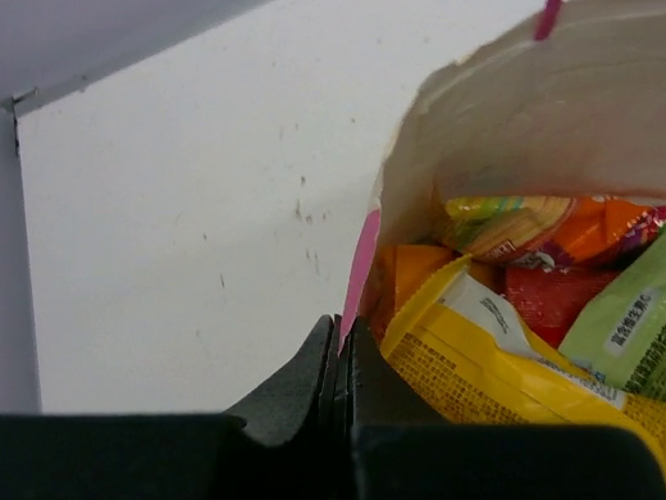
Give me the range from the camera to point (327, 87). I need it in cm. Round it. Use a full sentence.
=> Point (327, 87) sits 47 centimetres from the camera.
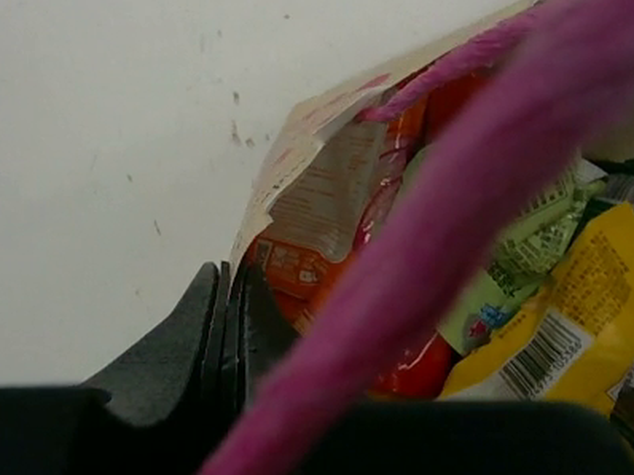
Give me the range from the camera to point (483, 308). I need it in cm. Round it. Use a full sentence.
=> Point (483, 308) sits 23 centimetres from the camera.
